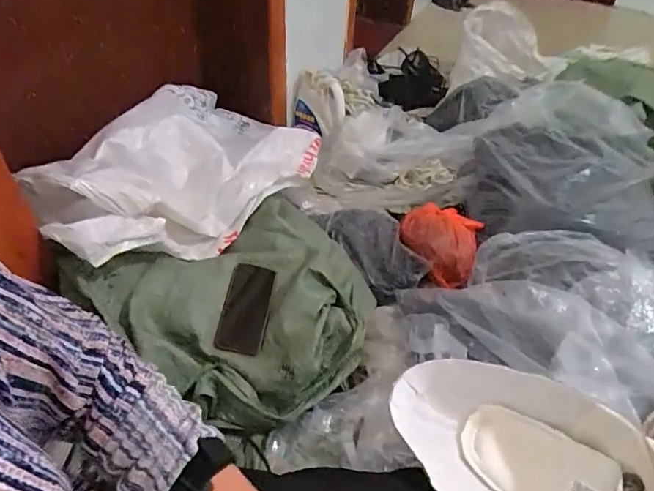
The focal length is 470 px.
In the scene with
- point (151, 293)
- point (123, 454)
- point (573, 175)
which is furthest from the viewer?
point (573, 175)

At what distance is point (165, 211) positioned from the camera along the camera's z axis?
2.817ft

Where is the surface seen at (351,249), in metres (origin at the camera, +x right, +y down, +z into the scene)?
(0.057, 0.008, 1.067)

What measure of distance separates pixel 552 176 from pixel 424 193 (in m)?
0.334

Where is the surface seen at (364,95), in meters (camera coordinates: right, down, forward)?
(0.122, -0.489, 1.526)

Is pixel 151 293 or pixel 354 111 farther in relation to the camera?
pixel 354 111

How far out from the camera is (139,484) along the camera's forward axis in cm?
32.9

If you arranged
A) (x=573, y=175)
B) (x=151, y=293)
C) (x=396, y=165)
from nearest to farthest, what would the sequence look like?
(x=151, y=293)
(x=573, y=175)
(x=396, y=165)

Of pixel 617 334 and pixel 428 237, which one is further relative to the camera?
pixel 428 237

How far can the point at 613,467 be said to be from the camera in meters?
0.415

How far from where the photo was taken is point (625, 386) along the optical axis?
0.765m

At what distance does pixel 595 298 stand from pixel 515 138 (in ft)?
2.051

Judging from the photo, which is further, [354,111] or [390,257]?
[354,111]

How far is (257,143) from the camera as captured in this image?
3.971 feet

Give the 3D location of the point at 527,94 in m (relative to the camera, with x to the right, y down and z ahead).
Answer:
(0.622, -0.468, 1.455)

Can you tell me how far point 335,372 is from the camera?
0.779 meters

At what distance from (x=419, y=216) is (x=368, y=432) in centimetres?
55.9

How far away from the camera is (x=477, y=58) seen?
1.547 m

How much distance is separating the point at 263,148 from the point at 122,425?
0.936 meters

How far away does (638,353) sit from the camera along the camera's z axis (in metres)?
0.840

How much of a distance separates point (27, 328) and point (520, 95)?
1482 millimetres

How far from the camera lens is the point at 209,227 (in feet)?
3.234

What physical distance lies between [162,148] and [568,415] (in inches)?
33.64
